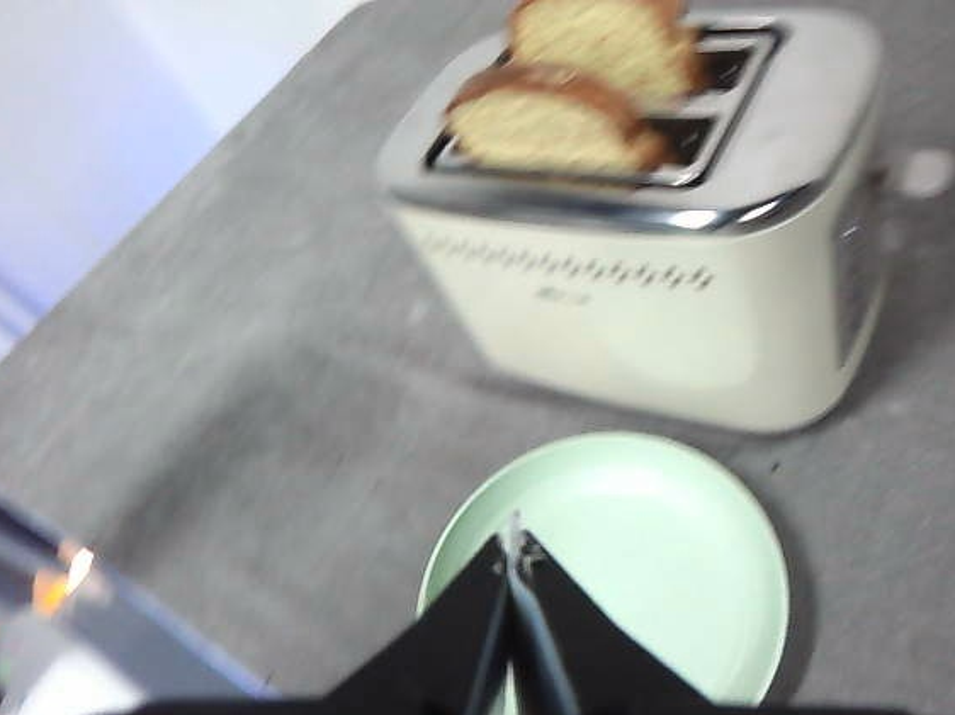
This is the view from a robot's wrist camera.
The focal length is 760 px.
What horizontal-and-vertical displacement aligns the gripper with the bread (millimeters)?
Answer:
19 mm to the right and 67 mm up
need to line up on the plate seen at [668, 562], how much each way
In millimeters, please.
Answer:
87 mm to the right and 163 mm down
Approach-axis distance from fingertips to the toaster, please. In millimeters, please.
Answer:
246 mm
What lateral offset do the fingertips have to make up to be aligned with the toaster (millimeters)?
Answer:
76 mm to the right
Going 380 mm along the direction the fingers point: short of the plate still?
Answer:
no
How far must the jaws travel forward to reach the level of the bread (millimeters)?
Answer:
256 mm
